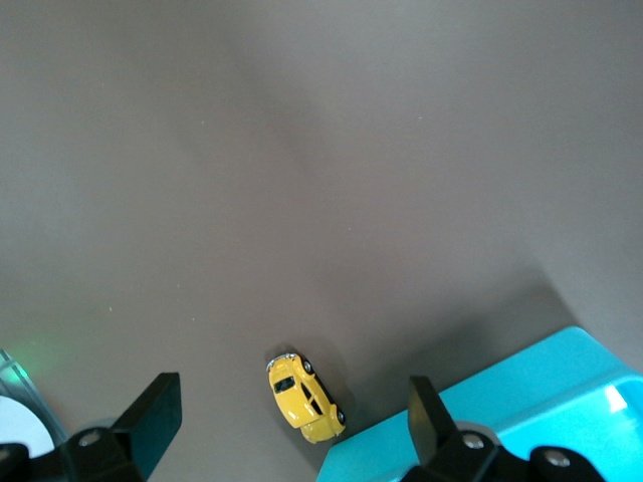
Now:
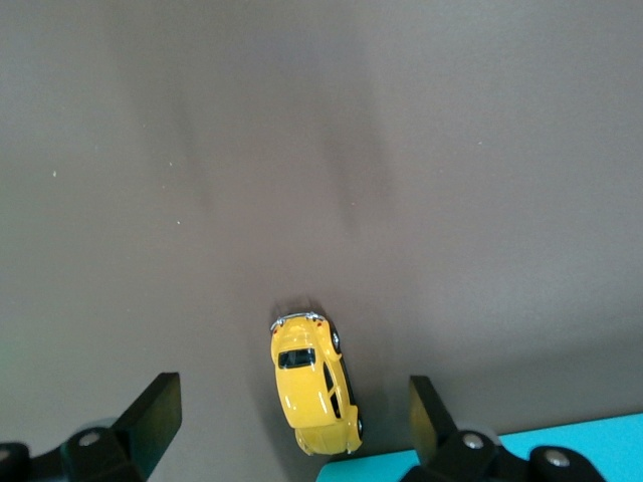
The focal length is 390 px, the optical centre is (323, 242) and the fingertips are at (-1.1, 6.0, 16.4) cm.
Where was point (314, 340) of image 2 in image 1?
[293, 370]
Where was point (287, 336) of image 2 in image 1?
[277, 372]
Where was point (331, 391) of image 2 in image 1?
[310, 399]
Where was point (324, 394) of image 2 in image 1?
[306, 402]
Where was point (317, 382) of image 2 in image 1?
[299, 396]
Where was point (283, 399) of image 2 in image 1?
[286, 412]
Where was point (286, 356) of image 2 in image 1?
[278, 385]
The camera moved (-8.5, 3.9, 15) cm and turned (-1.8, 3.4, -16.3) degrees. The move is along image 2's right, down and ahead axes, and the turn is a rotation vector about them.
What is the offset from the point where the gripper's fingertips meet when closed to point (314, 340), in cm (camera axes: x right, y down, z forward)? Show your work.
In image 1: (293, 370)
Lens distortion: small
With the camera's turn undone = (293, 370) rotated by (1.8, -3.4, 16.3) degrees = (237, 341)
Disparity in x = 237 - 314 = -77 px
Pixels from centre = 237 - 323 = -86 px
Depth = (focal length * move right - pixels from centre * move ahead) / disparity = (390 * (-8.5) - (-86) * 15) / (-77) = (-3315 - (-1290)) / (-77) = -2025 / (-77) = 26.3 cm
Right of the camera = (x - centre x) * depth / focal length = (314 - 323) * 26.3 / 390 = -0.6 cm
Down from the camera = (y - centre y) * depth / focal length = (340 - 242) * 26.3 / 390 = 6.6 cm
From the fingertips = (right, down, depth) - fingertips = (-0.6, 6.6, 26.3) - (-1.1, 6.0, 16.4) = (0.5, 0.6, 9.9) cm
Between the fingers? no
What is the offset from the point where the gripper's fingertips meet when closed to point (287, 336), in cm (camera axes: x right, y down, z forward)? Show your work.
In image 1: (277, 372)
Lens distortion: small
With the camera's turn undone = (277, 372) rotated by (1.8, -3.4, 16.3) degrees = (221, 339)
Disparity in x = 221 - 287 = -66 px
Pixels from centre = 221 - 323 = -102 px
Depth = (focal length * move right - pixels from centre * move ahead) / disparity = (390 * (-8.5) - (-102) * 15) / (-66) = (-3315 - (-1530)) / (-66) = -1785 / (-66) = 27.0 cm
Right of the camera = (x - centre x) * depth / focal length = (287 - 323) * 27.0 / 390 = -2.5 cm
Down from the camera = (y - centre y) * depth / focal length = (336 - 242) * 27.0 / 390 = 6.5 cm
From the fingertips = (right, down, depth) - fingertips = (-2.5, 6.5, 27.0) - (-1.1, 6.0, 16.4) = (-1.4, 0.5, 10.6) cm
Between the fingers? no
